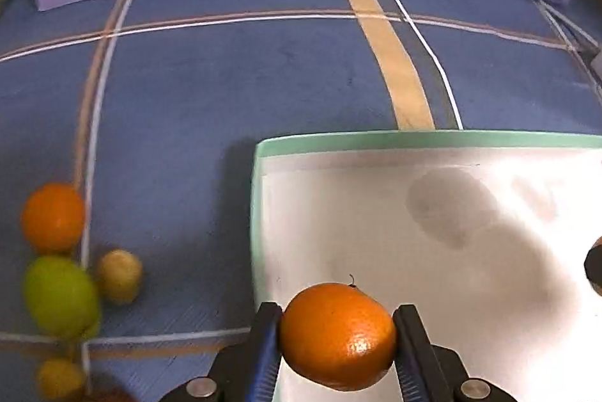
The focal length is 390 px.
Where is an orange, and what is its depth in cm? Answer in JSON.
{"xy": [339, 338], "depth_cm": 10.0}
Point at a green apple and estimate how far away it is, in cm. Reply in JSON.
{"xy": [62, 297], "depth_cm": 14.4}
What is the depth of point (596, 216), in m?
0.243
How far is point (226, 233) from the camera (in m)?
0.200
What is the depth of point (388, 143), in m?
0.214
